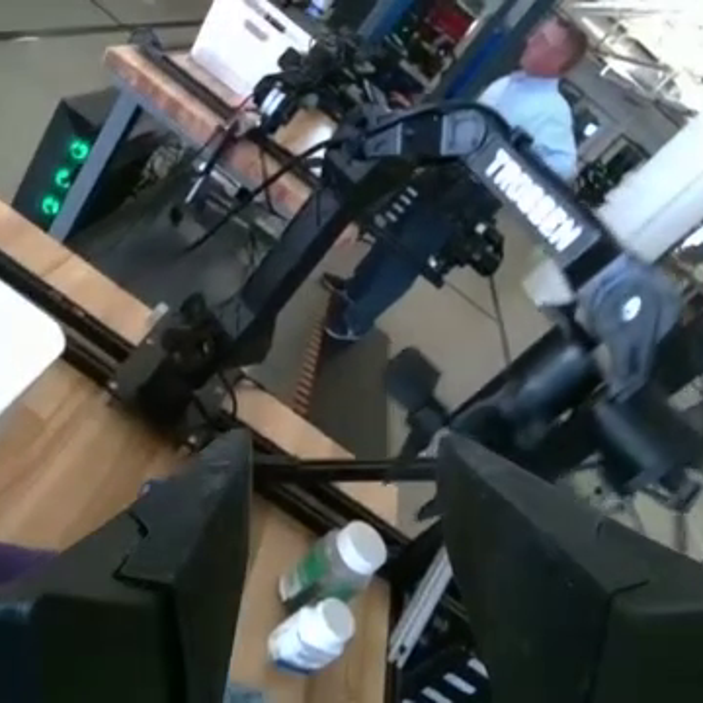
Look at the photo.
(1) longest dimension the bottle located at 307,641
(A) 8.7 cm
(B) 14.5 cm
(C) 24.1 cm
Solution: A
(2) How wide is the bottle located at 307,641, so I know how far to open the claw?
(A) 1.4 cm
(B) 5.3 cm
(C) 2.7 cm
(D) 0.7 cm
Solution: B
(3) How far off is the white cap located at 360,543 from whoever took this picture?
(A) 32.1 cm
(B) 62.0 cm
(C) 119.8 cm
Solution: B
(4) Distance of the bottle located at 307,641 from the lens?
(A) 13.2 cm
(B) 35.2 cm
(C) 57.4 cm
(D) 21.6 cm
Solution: C
